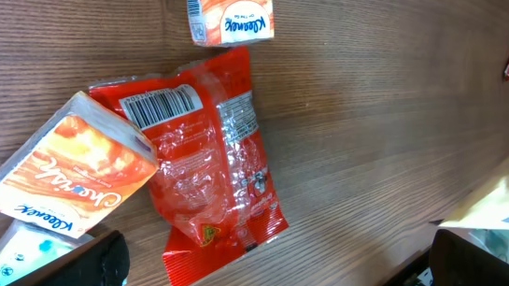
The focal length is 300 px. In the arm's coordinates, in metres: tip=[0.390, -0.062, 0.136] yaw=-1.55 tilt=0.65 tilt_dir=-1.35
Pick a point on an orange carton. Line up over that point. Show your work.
Orange carton: pixel (83, 164)
Where the gripper would land: (164, 144)
Gap right in the image ≈ -0.042 m
Gap up in the image ≈ 0.001 m
Image right, in the arm's axes = (cos(yaw), sin(yaw)) = (cos(-1.55), sin(-1.55)) = (0.021, -1.000)
Image up, in the arm's axes = (-sin(yaw), cos(yaw)) = (1.000, 0.021)
Move = gap right × image right + gap up × image up = -0.042 × (0.021, -1.000) + 0.001 × (1.000, 0.021) = (0.000, 0.042) m
Goal = tip + move = (0.390, -0.062) + (0.000, 0.042) = (0.390, -0.020) m
Length of the move = √(0.000² + 0.042²) = 0.042 m
Lined up before moving (within 0.02 m)? 0.042 ≥ 0.02, so no
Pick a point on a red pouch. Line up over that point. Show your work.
Red pouch: pixel (190, 110)
Where the gripper would land: (164, 144)
Gap right in the image ≈ 0.019 m
Gap up in the image ≈ 0.018 m
Image right, in the arm's axes = (cos(yaw), sin(yaw)) = (cos(-1.55), sin(-1.55)) = (0.021, -1.000)
Image up, in the arm's axes = (-sin(yaw), cos(yaw)) = (1.000, 0.021)
Move = gap right × image right + gap up × image up = 0.019 × (0.021, -1.000) + 0.018 × (1.000, 0.021) = (0.018, -0.019) m
Goal = tip + move = (0.390, -0.062) + (0.018, -0.019) = (0.408, -0.081) m
Length of the move = √(0.018² + (-0.019)²) = 0.026 m
Lined up before moving (within 0.02 m)? 0.026 ≥ 0.02, so no
